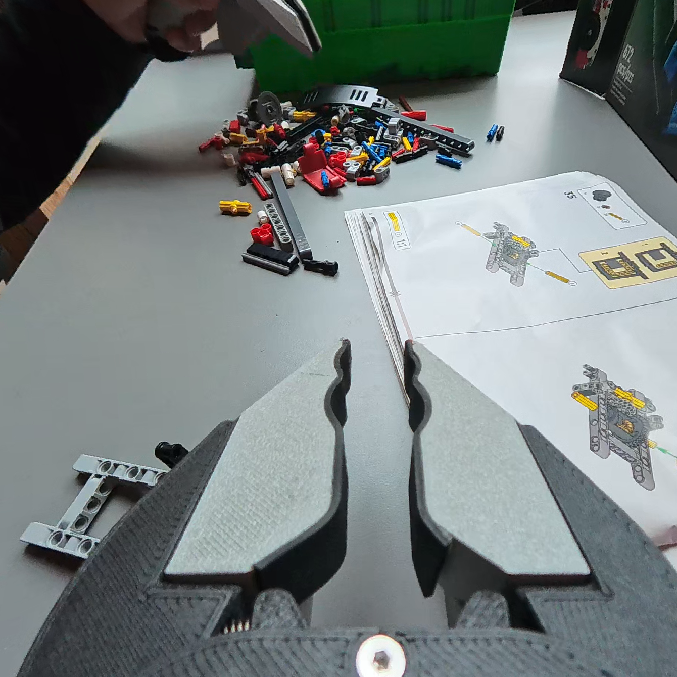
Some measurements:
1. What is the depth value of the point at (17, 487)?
201mm.
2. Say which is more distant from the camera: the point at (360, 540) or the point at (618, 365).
The point at (618, 365).
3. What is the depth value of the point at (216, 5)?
363mm.
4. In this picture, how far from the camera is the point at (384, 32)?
450mm.
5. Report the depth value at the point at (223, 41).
383mm.
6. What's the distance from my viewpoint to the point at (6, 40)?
370mm.
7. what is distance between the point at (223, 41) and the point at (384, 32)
170mm.
